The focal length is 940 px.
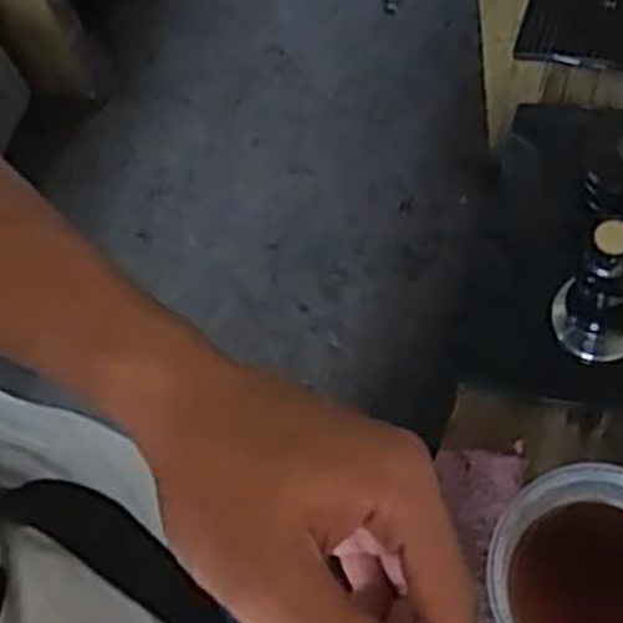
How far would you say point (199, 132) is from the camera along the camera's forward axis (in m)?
1.644

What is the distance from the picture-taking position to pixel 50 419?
0.468 m

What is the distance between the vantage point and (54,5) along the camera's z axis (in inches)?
61.36

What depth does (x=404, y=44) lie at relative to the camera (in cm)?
167.6

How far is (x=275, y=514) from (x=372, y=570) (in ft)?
0.204

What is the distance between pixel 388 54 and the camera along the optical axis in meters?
1.673

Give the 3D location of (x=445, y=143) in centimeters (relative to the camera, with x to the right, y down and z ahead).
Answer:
(22.1, -27.8, 152.1)

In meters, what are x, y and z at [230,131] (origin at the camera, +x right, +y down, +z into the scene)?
(-0.136, -0.315, 1.640)

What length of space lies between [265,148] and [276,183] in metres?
0.067

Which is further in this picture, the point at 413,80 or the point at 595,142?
the point at 413,80

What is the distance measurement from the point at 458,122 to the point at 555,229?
0.985 m

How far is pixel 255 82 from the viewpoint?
5.646 ft

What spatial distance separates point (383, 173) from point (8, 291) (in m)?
1.240

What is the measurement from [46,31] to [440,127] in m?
0.657

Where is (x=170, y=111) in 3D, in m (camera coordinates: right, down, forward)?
(-0.242, -0.355, 1.679)

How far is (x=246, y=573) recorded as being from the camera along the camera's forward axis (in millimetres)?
282

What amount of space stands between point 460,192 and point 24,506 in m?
1.194

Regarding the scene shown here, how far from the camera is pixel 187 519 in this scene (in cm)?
29.4

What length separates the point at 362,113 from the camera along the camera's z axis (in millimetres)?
1598
